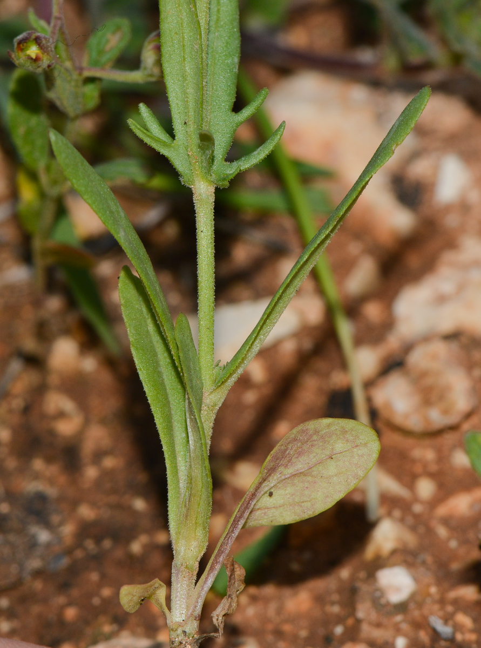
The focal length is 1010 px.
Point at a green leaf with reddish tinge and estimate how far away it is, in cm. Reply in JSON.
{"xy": [312, 470], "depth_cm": 10.7}
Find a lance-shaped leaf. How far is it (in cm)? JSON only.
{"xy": [316, 247], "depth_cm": 10.5}
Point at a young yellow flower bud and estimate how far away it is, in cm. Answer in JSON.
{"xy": [33, 52], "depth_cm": 11.7}
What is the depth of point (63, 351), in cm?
17.5
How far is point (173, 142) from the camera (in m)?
0.11
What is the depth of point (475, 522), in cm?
13.5
